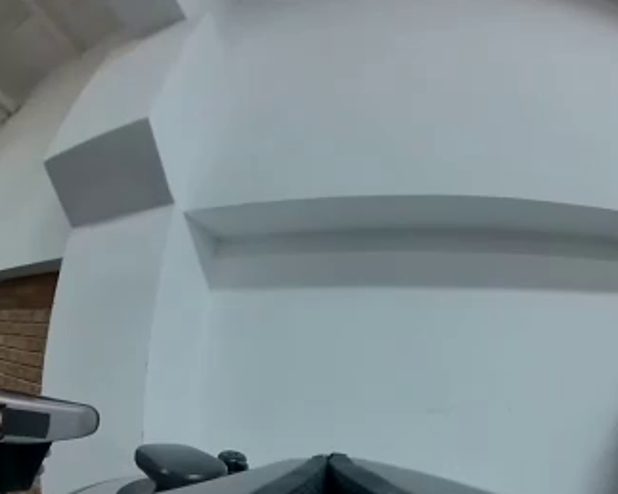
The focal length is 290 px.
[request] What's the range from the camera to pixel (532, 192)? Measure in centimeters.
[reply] 51.6 cm
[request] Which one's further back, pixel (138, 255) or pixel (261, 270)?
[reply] Pixel (261, 270)
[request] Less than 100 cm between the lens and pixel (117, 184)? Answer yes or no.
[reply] Yes
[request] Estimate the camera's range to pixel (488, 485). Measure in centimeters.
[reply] 41.2 cm
